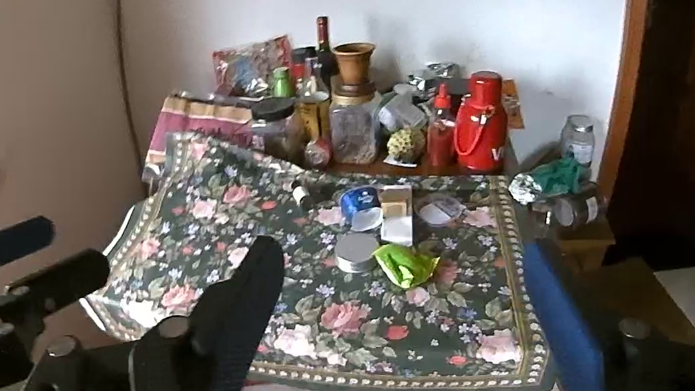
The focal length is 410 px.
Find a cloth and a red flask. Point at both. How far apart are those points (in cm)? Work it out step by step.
Cloth: pixel (462, 334), depth ≈ 47.6 cm
Red flask: pixel (480, 131), depth ≈ 76.0 cm
Offset across the image ≈ 27.1 cm
Depth offset = 76.0 - 47.6 = 28.4 cm
Total distance = √(offset across the image² + depth offset²) = √(27.1² + 28.4²) = 39.3 cm
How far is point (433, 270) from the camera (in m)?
0.586
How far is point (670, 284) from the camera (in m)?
1.319
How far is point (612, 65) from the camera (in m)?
1.035
